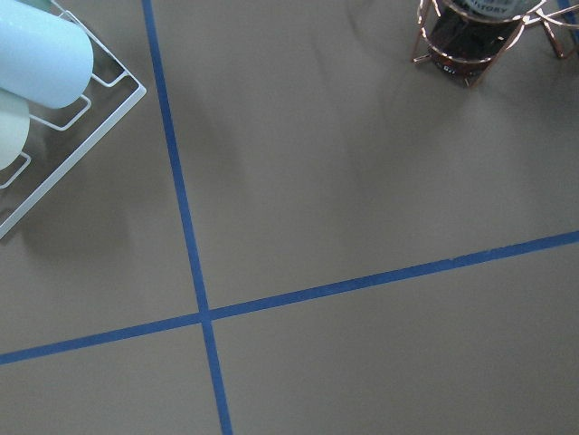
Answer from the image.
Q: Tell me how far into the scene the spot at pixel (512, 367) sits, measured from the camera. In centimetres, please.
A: 36.3 centimetres
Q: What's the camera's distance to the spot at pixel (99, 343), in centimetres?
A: 41.3 centimetres
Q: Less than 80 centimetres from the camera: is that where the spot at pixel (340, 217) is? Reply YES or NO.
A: YES
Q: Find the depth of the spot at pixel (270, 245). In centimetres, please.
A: 40.4 centimetres
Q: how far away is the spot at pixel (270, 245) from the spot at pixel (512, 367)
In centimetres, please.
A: 23.9 centimetres
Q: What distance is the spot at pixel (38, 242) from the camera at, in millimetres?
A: 434 millimetres
